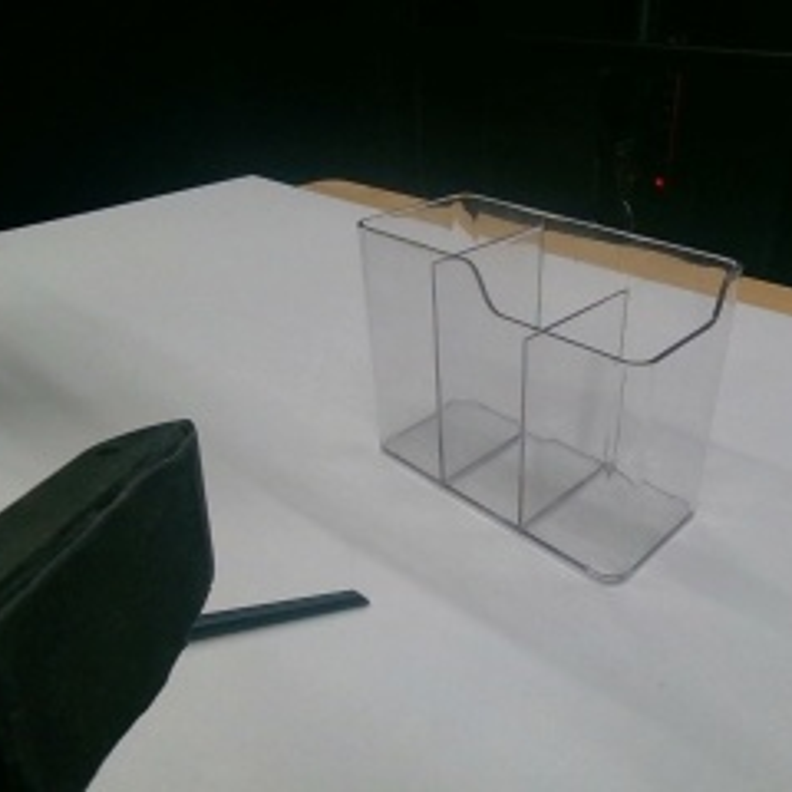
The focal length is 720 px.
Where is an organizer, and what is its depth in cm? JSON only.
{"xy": [552, 397], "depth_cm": 22.7}
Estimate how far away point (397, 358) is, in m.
0.28
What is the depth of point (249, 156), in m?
1.35
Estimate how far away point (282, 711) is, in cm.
20.3
